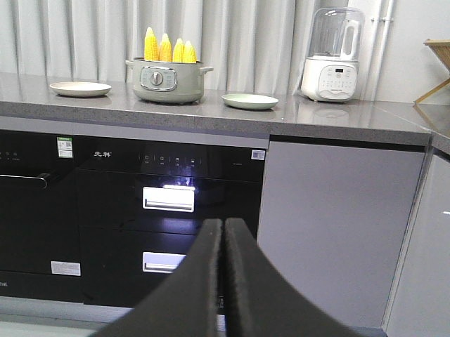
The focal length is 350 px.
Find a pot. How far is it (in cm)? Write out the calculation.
Pixel: (169, 82)
Endpoints: (133, 78), (203, 83)
Apparent span = √((203 - 133)² + (83 - 78)²) = 70 px
Physical span ≈ 25.3 cm
Depth = focal length × physical span / apparent span = 350 × 25.3 / 70 = 126.5 cm
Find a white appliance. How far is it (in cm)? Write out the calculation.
Pixel: (330, 73)
Endpoints: (308, 50), (357, 58)
Apparent span = √((357 - 308)² + (58 - 50)²) = 50 px
Physical span ≈ 21.2 cm
Depth = focal length × physical span / apparent span = 350 × 21.2 / 50 = 148.4 cm
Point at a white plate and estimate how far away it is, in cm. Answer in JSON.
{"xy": [100, 88], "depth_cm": 129.3}
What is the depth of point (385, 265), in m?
1.165
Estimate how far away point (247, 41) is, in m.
1.564
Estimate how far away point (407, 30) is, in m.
1.522
